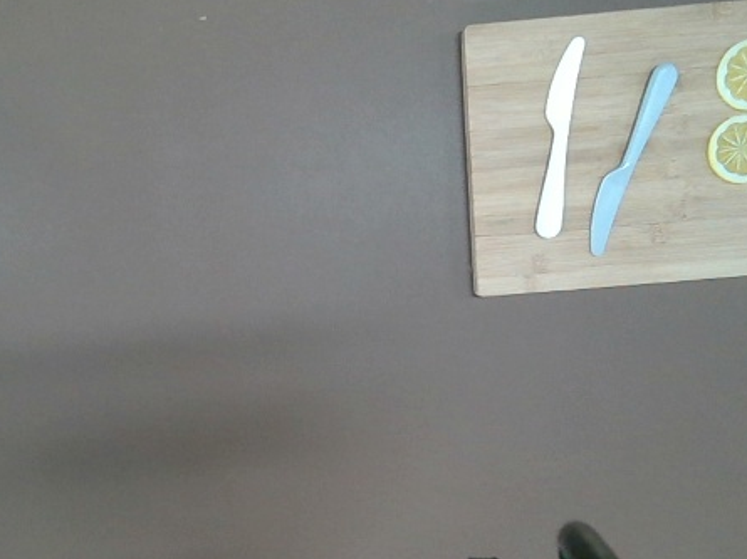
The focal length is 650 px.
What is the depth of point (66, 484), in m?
0.64
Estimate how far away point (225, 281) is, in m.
0.61
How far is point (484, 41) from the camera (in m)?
0.56
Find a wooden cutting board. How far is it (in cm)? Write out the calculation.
Position in the image: (689, 225)
Edges: (650, 8), (671, 281)
Apparent span = √((671 - 650)² + (281 - 8)²) = 274 px
Real span ≈ 23.9 cm
Depth = focal length × real span / apparent span = 650 × 23.9 / 274 = 56.7 cm
